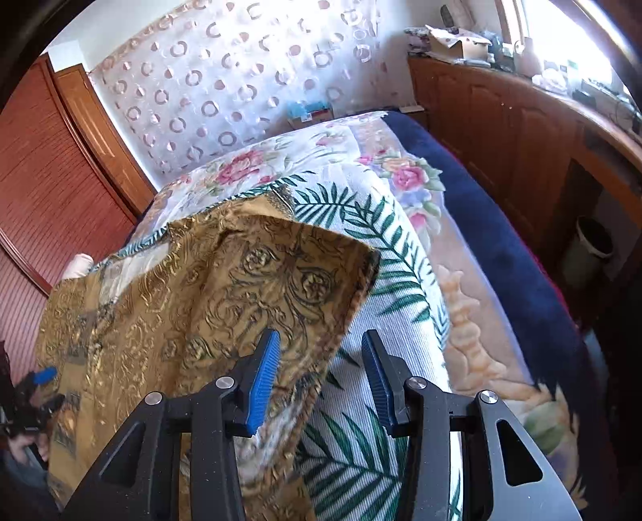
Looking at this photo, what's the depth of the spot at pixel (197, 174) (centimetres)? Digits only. 117
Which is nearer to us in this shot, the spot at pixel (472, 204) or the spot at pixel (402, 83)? spot at pixel (472, 204)
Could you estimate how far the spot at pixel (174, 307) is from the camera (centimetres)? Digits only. 19
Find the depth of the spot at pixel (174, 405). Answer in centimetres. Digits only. 6
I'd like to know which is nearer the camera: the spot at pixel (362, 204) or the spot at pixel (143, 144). spot at pixel (362, 204)
